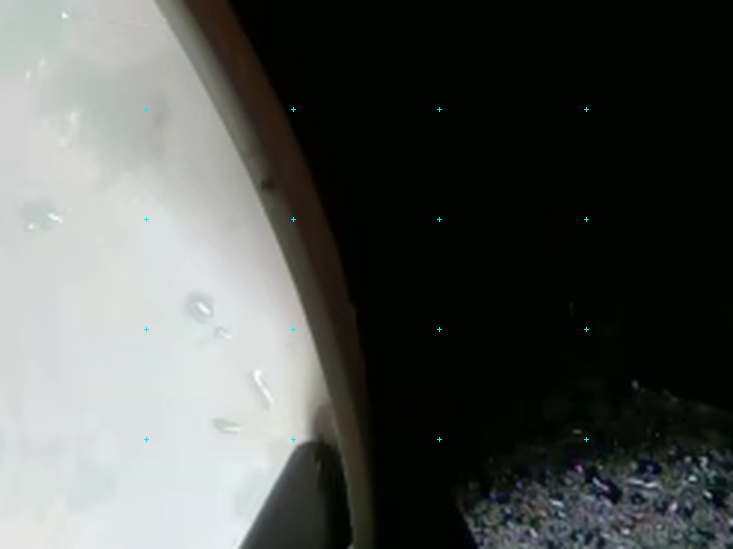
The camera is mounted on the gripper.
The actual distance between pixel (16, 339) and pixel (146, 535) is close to 1.1 inches.
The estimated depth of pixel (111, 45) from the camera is 3.3 inches.
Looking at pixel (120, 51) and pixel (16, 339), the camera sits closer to pixel (120, 51).
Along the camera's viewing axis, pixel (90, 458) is 4.3 inches out.
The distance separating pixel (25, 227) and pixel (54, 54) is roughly 0.8 inches.
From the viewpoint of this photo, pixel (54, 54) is 3.3 inches away.
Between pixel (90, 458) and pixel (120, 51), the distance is 1.9 inches.
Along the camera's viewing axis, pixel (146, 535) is 4.5 inches out.
